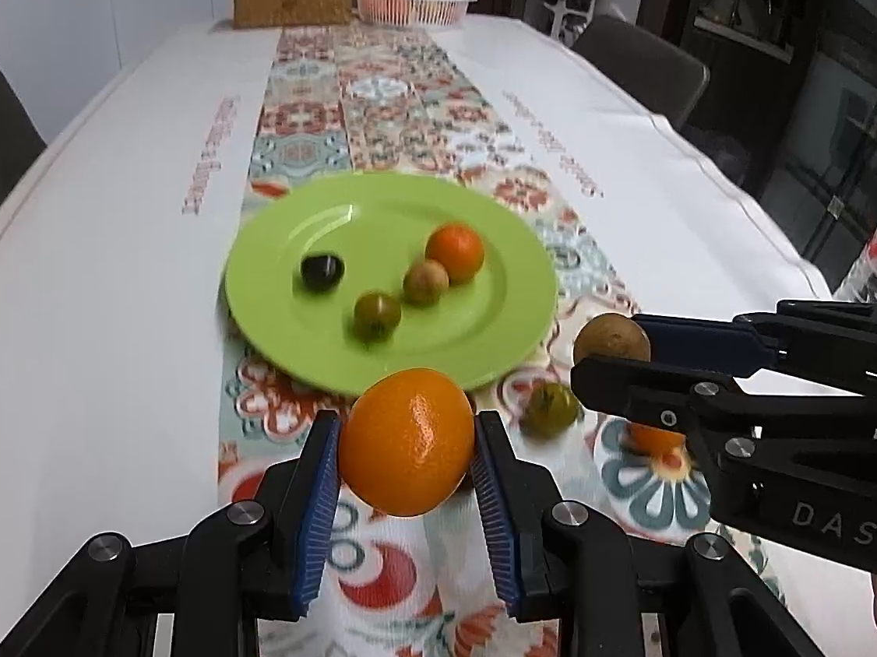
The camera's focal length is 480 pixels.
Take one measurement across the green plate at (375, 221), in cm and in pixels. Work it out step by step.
Actual size ≈ 21.6 cm
Edges: (225, 292), (554, 272)
Apparent size = √((554 - 225)² + (292 - 272)²) = 330 px
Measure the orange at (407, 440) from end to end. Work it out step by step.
Actual size ≈ 3.1 cm
Edges: (362, 395), (455, 488)
Apparent size = √((455 - 362)² + (488 - 395)²) = 132 px
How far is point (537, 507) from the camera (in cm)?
8.1
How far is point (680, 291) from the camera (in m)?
0.347
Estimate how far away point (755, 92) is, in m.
1.799
